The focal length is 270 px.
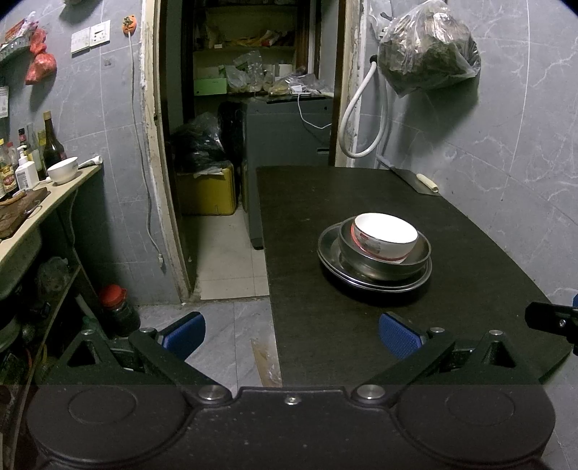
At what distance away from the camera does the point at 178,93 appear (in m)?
1.69

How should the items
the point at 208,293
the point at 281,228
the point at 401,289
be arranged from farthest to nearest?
the point at 208,293 → the point at 281,228 → the point at 401,289

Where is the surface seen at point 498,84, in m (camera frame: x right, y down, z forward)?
(0.442, -0.351, 0.373)

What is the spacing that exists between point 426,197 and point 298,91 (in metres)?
1.02

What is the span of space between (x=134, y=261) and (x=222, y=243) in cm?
68.3

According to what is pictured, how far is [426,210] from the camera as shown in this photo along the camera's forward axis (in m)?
0.56

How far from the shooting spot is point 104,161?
0.80 metres

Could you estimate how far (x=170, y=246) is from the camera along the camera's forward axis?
1.09 metres

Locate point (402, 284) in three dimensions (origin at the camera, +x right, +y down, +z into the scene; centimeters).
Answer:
(13.7, 4.7, 31.8)

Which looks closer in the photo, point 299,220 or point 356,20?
point 299,220

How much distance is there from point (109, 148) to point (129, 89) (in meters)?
0.23

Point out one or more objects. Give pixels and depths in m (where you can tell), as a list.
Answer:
- bag (428,47): 0.413 m
- cleaver (410,179): 0.717 m
- white bowl (63,170)
- steel bowl (419,255)
- doorway (249,145): 1.268 m
- black table (361,188): 0.635 m

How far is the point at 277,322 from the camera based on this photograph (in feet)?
0.98

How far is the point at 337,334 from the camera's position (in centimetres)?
28.9

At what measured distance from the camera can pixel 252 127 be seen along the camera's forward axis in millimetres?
1217

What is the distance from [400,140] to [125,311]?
131.9 centimetres

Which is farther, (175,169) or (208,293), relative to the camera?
(175,169)

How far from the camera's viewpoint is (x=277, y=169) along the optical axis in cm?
71.7
